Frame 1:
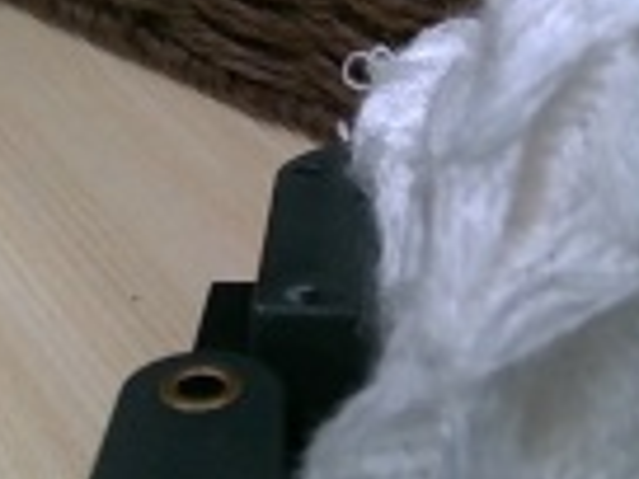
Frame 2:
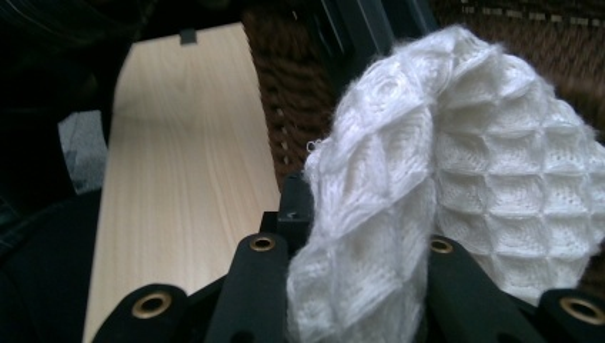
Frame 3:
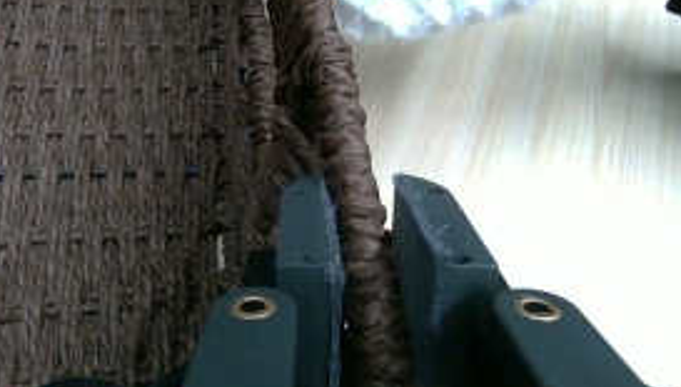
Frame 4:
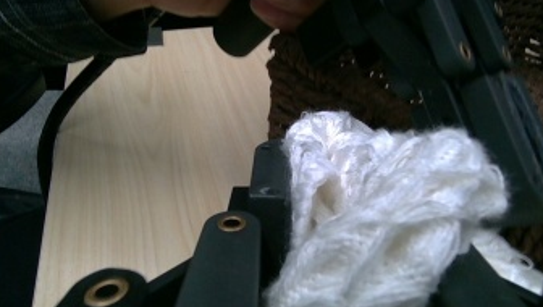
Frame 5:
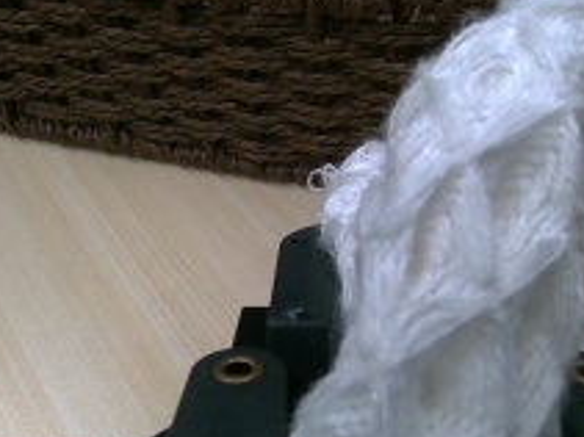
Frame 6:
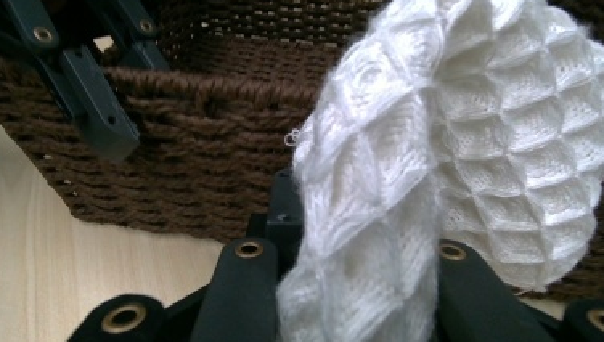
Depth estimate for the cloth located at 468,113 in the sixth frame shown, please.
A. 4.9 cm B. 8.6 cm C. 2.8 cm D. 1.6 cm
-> B
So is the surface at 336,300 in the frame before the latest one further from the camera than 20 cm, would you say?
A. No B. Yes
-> A
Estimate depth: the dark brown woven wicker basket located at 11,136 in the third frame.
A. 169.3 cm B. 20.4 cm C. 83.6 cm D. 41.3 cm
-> B
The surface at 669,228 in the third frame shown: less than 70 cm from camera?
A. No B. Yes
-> B
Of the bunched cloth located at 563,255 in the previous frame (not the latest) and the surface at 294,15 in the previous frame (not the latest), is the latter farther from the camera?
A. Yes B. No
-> A
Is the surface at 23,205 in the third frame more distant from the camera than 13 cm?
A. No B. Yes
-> B
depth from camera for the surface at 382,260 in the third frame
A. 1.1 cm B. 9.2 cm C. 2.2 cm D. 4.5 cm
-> B
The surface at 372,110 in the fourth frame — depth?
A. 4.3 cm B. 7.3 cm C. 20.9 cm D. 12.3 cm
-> D
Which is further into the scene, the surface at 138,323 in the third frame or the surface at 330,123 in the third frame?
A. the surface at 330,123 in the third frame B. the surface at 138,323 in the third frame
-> B
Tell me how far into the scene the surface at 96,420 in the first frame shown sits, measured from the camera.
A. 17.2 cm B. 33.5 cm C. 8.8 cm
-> A
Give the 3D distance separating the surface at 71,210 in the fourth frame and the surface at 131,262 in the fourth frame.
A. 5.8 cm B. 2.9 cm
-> A
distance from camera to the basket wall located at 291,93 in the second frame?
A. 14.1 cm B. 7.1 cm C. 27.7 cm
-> A
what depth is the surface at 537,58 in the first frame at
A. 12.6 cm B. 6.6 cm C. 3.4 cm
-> B
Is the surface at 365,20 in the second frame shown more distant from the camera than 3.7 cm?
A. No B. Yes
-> B
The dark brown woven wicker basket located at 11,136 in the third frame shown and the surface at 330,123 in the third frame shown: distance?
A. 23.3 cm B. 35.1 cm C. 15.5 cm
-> C
